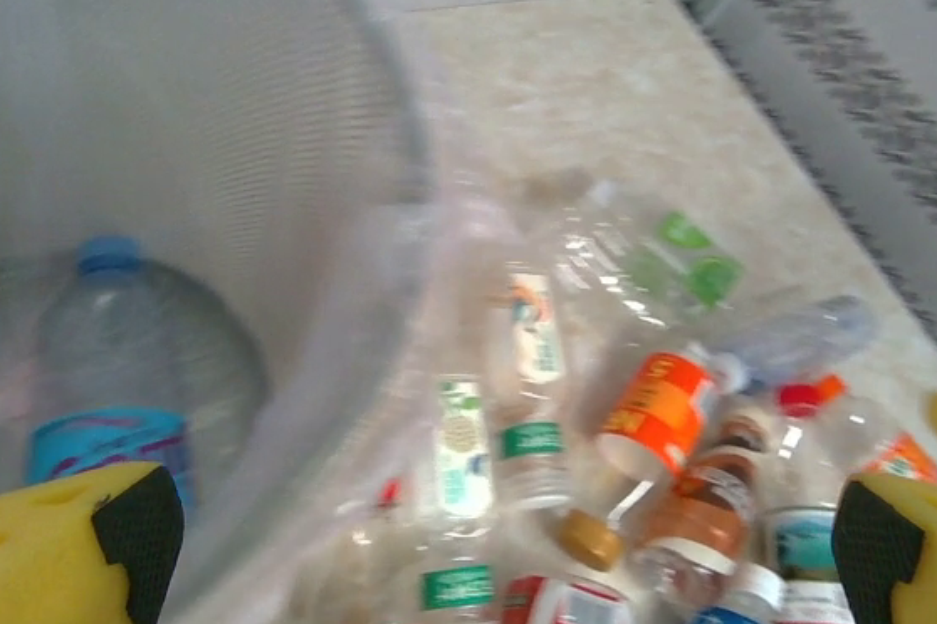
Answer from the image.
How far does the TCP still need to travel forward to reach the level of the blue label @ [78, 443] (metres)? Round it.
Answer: 0.17
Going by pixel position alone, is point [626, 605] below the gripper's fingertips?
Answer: yes
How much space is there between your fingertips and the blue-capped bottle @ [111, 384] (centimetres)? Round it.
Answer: 34
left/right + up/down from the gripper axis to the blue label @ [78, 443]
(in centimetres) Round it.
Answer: 20 to the left and 14 down
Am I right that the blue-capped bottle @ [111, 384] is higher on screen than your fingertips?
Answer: yes
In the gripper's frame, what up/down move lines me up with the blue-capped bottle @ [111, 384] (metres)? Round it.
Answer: 0.15 down
